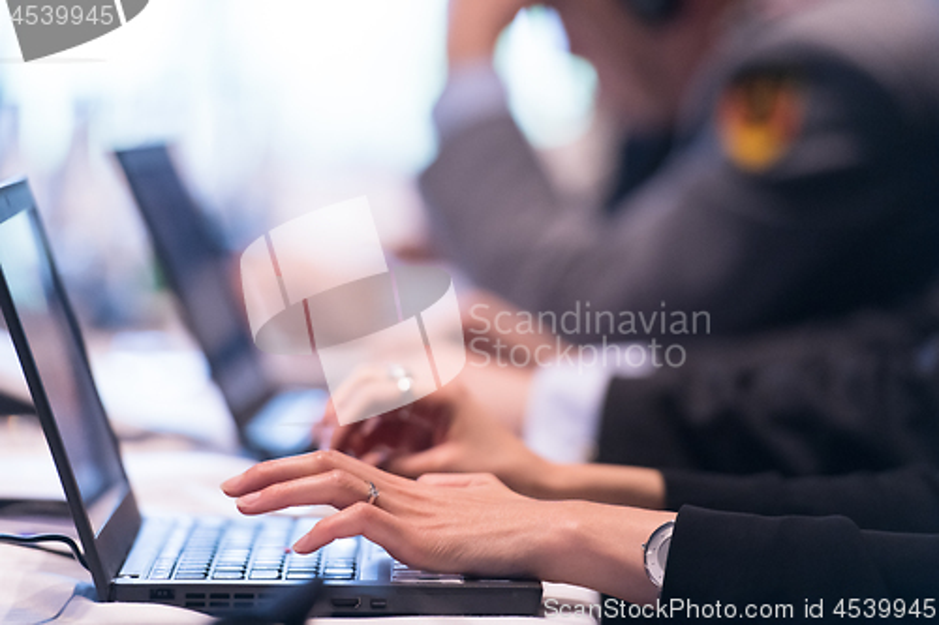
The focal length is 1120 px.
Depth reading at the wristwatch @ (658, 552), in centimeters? 53.7 cm.
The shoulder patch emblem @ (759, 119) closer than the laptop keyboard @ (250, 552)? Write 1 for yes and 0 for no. 0
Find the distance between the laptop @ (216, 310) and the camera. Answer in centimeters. 74.8 cm from the camera.
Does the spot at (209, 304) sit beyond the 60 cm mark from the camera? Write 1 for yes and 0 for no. 1
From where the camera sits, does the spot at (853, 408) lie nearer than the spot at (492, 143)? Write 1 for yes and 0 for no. 1
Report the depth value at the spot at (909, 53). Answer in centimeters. It's about 80.6 cm away.
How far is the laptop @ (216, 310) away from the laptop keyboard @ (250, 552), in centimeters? ~24.4 cm
